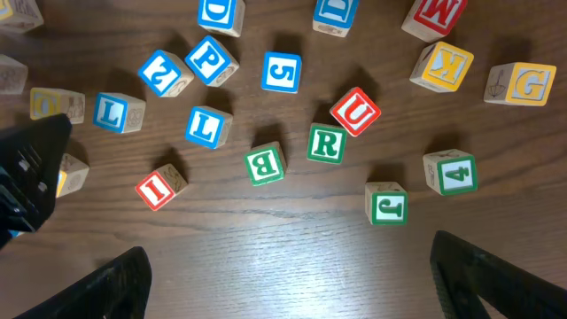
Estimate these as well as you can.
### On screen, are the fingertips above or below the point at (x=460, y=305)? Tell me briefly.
In the photo, the fingertips are above the point at (x=460, y=305).

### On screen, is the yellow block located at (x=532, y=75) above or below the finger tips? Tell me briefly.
In the camera image, the yellow block located at (x=532, y=75) is above the finger tips.

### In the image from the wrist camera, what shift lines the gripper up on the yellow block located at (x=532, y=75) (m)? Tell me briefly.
0.191 m right and 0.038 m up, then it's aligned.

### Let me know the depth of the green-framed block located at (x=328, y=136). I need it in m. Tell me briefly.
Approximately 0.241 m.

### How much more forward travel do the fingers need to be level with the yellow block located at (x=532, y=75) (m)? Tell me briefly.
Around 0.153 m to go.

